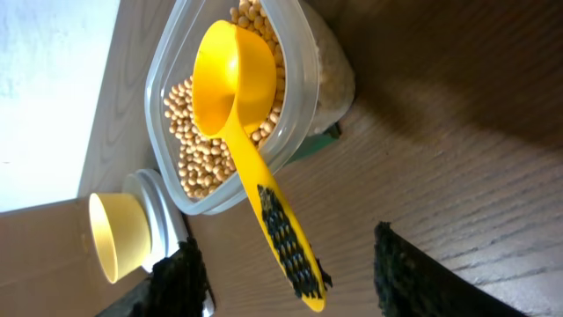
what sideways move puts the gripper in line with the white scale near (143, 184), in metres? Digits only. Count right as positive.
-0.179
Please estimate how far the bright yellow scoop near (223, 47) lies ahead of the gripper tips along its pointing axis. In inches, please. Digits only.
4.3
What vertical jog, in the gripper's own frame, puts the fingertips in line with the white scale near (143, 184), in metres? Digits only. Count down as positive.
0.117
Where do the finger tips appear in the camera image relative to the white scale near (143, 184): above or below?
Below.
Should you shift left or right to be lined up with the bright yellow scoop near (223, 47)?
left
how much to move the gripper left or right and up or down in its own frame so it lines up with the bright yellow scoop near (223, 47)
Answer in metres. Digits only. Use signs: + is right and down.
[-0.033, -0.060]
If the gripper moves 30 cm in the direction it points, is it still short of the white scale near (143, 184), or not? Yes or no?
No.
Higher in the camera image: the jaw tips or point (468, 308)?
The jaw tips.
